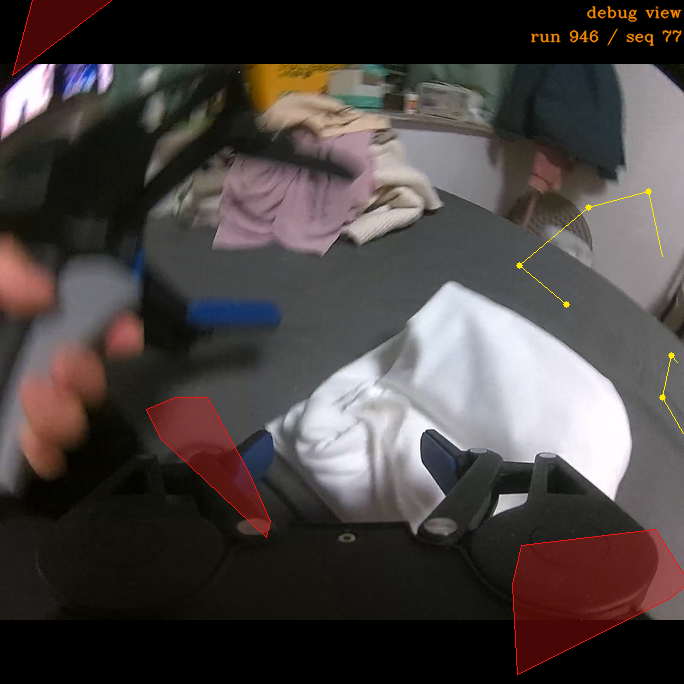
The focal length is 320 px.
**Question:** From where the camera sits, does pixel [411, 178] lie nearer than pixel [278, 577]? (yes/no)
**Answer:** No.

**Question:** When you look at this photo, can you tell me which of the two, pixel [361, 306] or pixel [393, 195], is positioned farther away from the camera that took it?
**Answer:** Pixel [393, 195].

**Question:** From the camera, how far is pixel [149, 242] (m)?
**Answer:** 0.407 meters.

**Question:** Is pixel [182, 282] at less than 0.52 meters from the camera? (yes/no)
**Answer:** Yes.

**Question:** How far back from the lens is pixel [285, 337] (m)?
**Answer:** 0.281 meters.

